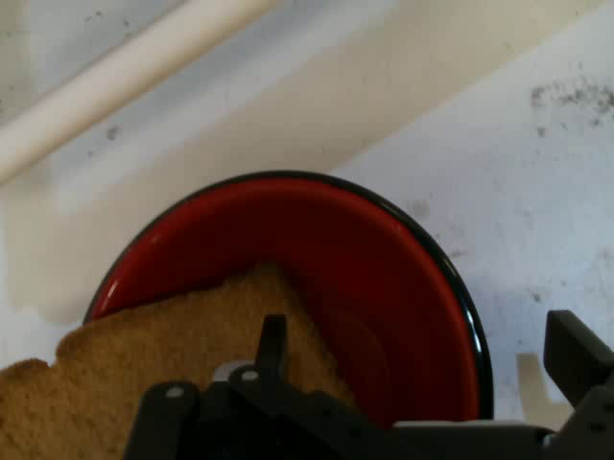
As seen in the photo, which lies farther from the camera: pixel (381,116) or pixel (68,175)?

Pixel (68,175) is deeper.

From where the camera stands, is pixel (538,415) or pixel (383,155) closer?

That would be pixel (538,415).

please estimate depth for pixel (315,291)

The depth is 289mm.

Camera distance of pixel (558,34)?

The camera is 279mm from pixel (558,34).

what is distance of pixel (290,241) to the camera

Approximately 278mm.

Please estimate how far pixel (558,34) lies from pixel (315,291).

Roughly 170mm.

